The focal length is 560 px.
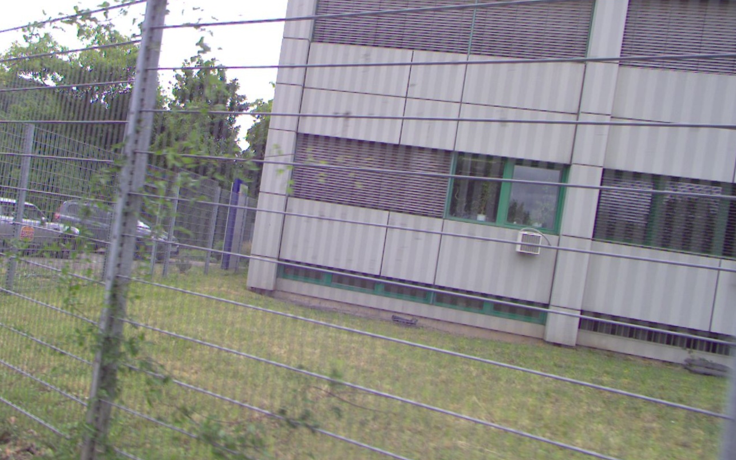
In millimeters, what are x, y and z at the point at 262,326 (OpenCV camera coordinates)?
(-1563, 1372, 8143)

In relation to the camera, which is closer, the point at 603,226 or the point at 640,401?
the point at 640,401

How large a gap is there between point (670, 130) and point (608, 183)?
44.8ft

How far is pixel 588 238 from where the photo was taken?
14.0 meters

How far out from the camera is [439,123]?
2.11m

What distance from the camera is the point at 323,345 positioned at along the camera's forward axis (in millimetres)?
7143

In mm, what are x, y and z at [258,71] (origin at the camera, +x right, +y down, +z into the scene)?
(-474, -660, 2420)

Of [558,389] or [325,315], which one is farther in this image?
[325,315]

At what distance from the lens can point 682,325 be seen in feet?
45.4

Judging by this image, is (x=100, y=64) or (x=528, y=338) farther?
(x=528, y=338)

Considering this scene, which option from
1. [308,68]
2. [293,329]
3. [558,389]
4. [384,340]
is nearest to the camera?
[308,68]

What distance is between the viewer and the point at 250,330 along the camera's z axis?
7.42 m

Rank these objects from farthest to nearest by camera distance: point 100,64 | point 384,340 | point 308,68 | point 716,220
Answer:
point 716,220 > point 384,340 > point 100,64 > point 308,68

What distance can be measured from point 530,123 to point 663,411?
599 centimetres

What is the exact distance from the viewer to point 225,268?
16.8m

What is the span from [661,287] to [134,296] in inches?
542

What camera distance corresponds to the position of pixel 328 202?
1506 cm

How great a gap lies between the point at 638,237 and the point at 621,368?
427 cm

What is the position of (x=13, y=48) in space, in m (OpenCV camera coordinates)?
(-2.24, -1.11, 3.35)

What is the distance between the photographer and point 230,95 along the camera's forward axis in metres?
2.46

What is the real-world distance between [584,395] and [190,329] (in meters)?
4.90

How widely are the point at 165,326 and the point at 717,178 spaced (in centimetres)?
1277

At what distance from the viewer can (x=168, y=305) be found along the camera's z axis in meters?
9.00
